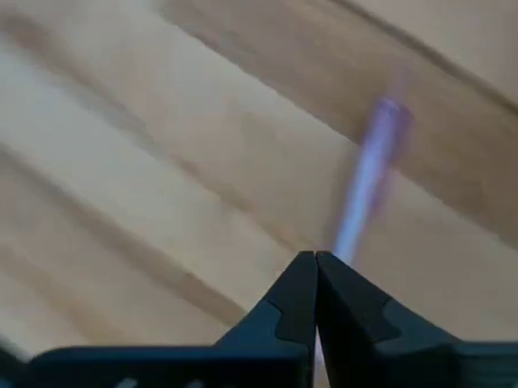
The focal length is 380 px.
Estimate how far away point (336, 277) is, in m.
0.09
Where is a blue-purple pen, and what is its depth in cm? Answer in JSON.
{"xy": [370, 177], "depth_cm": 15.4}
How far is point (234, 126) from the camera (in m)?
0.16
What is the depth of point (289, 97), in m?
0.15
